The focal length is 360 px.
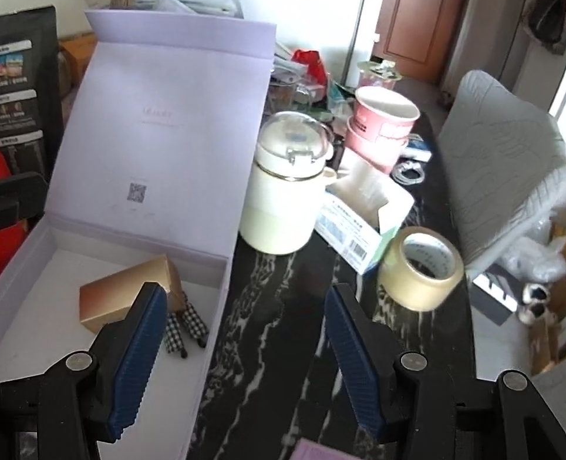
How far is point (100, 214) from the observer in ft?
1.14

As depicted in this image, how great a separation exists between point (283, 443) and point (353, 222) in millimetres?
261

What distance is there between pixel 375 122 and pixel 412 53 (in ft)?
11.76

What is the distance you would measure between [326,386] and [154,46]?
1.375ft

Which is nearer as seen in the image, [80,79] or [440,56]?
[80,79]

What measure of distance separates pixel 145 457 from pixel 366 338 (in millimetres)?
270

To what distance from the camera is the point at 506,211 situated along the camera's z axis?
47.0cm

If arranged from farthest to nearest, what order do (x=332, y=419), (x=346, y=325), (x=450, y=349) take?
1. (x=450, y=349)
2. (x=332, y=419)
3. (x=346, y=325)

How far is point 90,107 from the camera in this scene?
35.3 cm

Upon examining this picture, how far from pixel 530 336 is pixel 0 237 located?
71.24 inches

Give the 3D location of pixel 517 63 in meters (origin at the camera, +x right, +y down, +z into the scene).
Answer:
(1.823, -1.182, 2.103)

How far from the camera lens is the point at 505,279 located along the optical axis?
1.40 meters

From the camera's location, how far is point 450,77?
3.12m

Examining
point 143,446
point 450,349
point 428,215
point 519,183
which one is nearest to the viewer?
point 143,446

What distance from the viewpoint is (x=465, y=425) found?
0.234 ft

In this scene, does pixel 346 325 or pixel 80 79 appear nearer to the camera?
pixel 346 325

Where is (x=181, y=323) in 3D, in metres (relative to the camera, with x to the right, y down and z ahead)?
(-0.101, 0.097, 0.347)

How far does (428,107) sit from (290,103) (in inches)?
110.86

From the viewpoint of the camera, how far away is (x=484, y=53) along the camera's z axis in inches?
98.31

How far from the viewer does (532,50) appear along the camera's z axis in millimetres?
1669

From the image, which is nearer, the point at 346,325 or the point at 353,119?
the point at 346,325

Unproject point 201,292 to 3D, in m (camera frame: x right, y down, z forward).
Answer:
(-0.088, 0.069, 0.384)

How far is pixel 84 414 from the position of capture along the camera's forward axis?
6.3cm
